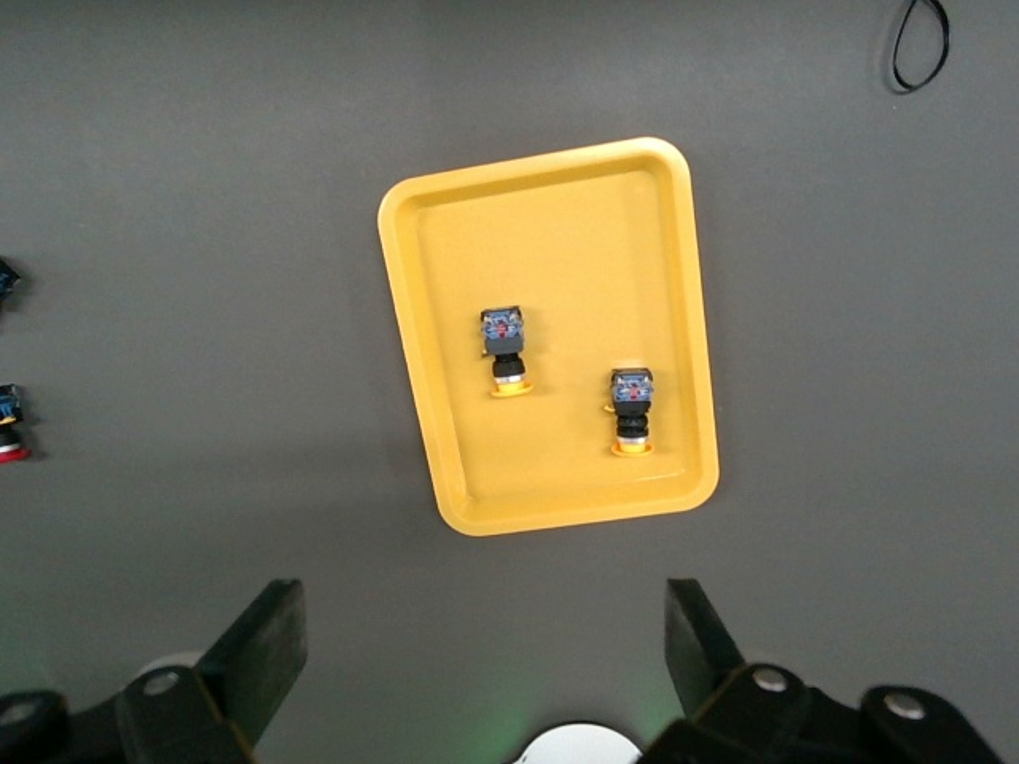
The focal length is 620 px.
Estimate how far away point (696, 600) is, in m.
0.135
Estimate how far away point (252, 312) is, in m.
0.586
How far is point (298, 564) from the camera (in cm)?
64.7
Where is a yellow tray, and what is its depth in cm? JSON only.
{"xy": [578, 237], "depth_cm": 54.6}
